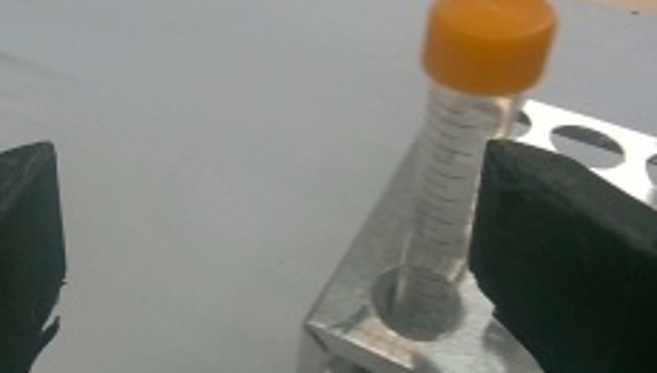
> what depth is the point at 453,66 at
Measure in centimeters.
11.0cm.
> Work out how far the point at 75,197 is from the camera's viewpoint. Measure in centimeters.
23.8cm.
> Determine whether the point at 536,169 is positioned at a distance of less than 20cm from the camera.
Yes.
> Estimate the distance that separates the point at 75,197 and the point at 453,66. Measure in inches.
7.1in.
